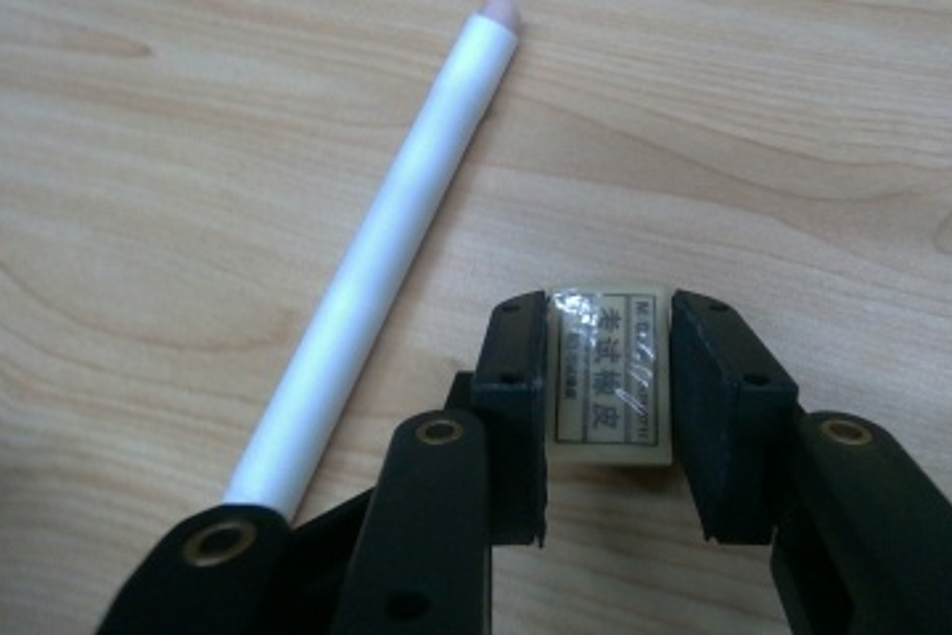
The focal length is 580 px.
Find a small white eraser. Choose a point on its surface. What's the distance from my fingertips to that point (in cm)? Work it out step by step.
Where the fingertips would meet: pixel (597, 350), depth: about 11.2 cm
Small white eraser: pixel (609, 318), depth: about 8.8 cm
Ahead = object depth - fingertip depth = 8.8 - 11.2 = -2.4 cm
Right of the fingertips: about 0.0 cm
Down from the fingertips: about -0.6 cm
Total distance = sqrt(ahead^2 + right^2 + down^2) = sqrt((-2.4)^2 + 0.0^2 + (-0.6)^2) = 2.5 cm
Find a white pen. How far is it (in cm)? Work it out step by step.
Pixel: (286, 448)
Edge pixels: (352, 244), (407, 270)
Apparent size = sqrt((407 - 352)^2 + (270 - 244)^2) = 61 px
Real size: about 1.2 cm
Depth = focal length * real size / apparent size = 580 * 1.2 / 61 = 11.4 cm
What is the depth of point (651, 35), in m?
0.14
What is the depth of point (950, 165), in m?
0.12
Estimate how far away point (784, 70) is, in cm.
13.3
